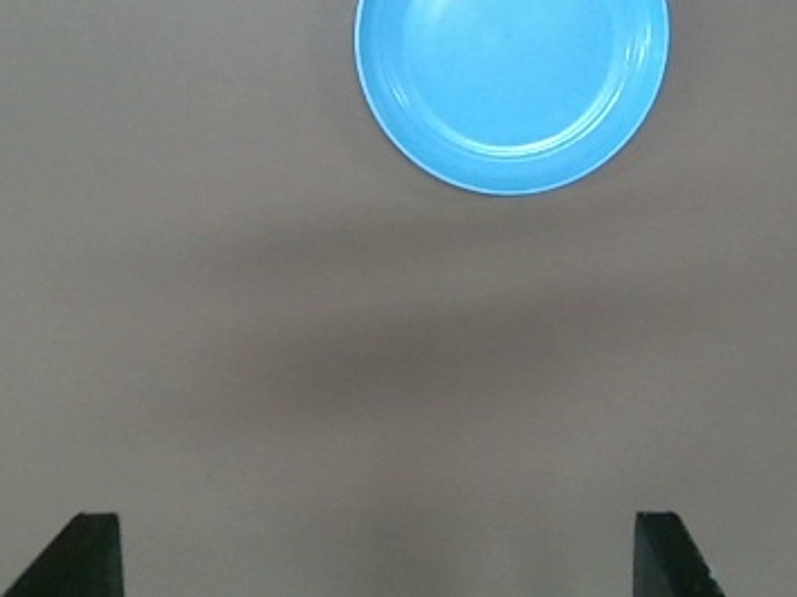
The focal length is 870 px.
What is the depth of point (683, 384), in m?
0.627
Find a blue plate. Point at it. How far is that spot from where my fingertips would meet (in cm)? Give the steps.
Where the fingertips would meet: at (381, 531), depth ≈ 16.4 cm
Blue plate: at (510, 34), depth ≈ 56.2 cm
Ahead = object depth - fingertip depth = 56.2 - 16.4 = 39.8 cm
Right of the fingertips ≈ 5.9 cm
Down from the fingertips ≈ -17.1 cm
Distance = √(ahead² + right² + down²) = √(39.8² + 5.9² + (-17.1)²) = 43.7 cm
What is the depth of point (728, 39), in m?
0.573
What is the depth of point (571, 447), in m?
0.636
